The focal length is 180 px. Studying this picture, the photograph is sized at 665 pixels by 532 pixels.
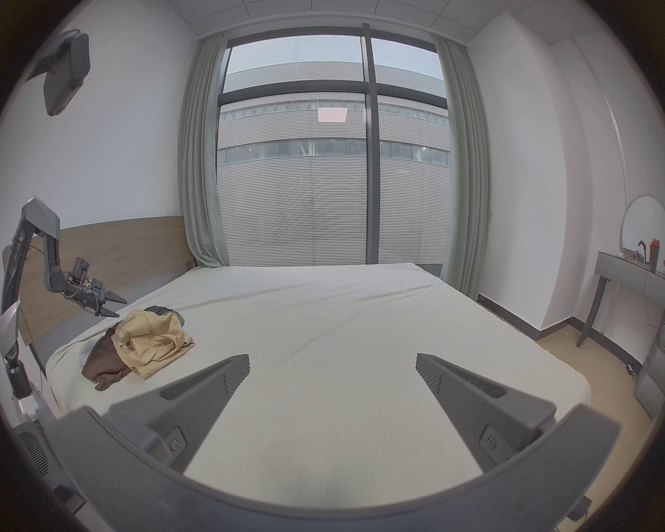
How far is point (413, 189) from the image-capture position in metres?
1.399

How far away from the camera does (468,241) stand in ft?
4.425

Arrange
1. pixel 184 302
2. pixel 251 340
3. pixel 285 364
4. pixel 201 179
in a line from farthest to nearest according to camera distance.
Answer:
pixel 201 179 → pixel 184 302 → pixel 251 340 → pixel 285 364

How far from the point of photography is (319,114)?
1.288 metres

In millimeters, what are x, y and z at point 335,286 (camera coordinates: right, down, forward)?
(20, 116, 1012)

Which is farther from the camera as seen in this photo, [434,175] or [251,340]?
[434,175]

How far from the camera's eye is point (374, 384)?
38.8 cm

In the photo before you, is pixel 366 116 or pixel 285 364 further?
pixel 366 116

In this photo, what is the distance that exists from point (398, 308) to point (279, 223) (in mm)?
1211

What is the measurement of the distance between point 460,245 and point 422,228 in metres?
0.381

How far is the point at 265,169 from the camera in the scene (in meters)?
1.380

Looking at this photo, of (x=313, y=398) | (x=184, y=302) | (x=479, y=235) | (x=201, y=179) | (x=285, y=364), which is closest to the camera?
(x=313, y=398)

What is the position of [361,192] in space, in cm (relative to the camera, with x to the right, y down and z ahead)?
(26.7, -65.3, 150.1)

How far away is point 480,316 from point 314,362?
2.373ft

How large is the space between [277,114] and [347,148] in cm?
70.6

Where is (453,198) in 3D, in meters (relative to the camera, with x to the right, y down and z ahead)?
(1.047, -0.580, 1.303)

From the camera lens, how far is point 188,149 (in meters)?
1.074

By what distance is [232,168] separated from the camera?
1.343m

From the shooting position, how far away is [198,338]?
0.530 meters

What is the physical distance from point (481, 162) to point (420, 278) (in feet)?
4.146

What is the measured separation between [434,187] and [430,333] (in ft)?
4.526

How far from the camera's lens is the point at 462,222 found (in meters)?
1.314

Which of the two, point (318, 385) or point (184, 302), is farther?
point (184, 302)
